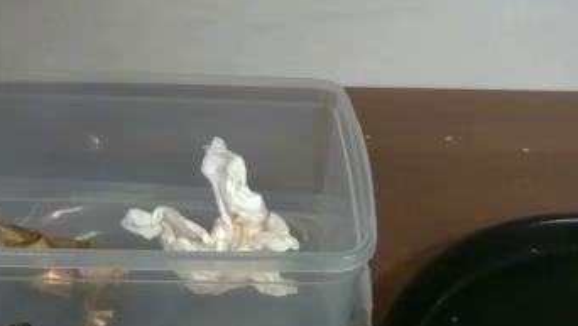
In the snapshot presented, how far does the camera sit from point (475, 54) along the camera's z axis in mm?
618

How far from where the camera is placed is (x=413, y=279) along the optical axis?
1.092 feet

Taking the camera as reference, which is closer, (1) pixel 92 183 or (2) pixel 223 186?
(2) pixel 223 186

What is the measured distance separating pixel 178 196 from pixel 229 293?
19.8 cm

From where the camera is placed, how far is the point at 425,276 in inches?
13.32

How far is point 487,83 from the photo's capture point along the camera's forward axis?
0.637 meters

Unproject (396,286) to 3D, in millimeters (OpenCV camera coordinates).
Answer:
(70, 80, 354)

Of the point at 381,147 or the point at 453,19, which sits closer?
the point at 381,147

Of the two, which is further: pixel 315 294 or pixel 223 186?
pixel 223 186

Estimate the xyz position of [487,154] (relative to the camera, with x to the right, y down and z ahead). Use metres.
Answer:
(0.186, -0.008, 0.504)

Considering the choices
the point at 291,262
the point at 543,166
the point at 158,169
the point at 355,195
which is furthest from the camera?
the point at 543,166

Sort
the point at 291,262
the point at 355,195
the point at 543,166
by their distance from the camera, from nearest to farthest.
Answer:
the point at 291,262 < the point at 355,195 < the point at 543,166

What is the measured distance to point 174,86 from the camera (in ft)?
1.201

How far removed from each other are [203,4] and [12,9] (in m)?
0.198

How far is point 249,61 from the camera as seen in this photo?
24.26 inches

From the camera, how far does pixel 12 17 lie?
0.584 meters

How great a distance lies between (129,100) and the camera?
37.1cm

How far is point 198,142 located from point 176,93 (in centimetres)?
4.3

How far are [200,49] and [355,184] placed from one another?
1.270 ft

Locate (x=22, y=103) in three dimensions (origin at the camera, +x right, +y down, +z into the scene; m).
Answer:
(-0.177, -0.040, 0.373)

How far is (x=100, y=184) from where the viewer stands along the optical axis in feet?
1.350

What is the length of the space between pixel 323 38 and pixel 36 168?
331 millimetres

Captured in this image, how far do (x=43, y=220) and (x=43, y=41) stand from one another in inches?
10.99
